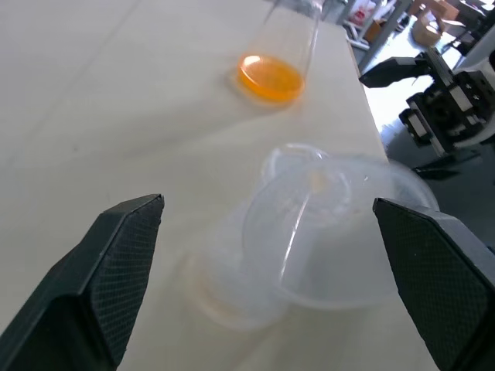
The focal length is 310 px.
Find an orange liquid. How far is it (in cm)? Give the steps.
Position in the image: (272, 79)
Opposite edges: (238, 67), (302, 88)
Size in pixels = √((302 - 238)² + (88 - 67)²) = 67 px
Real size ≈ 8.9 cm
Depth = focal length · real size / size in pixels = 310 · 8.9 / 67 = 41.2 cm
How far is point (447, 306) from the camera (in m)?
0.065
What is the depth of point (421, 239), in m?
0.075
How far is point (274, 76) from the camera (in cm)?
41.5
